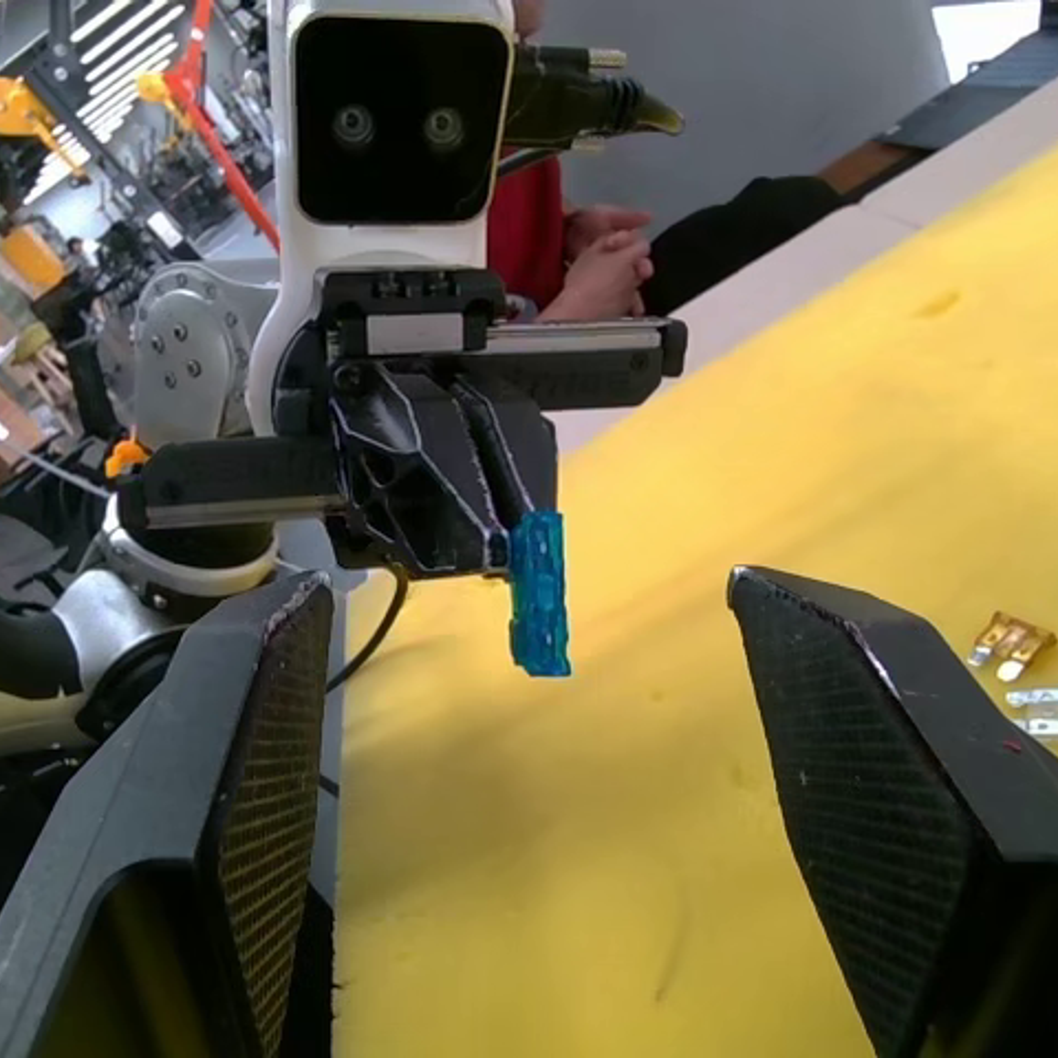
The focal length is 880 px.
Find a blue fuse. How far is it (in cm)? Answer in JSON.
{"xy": [536, 541], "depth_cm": 9.8}
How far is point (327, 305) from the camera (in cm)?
16.9
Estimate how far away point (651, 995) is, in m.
0.243
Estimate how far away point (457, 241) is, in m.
0.185
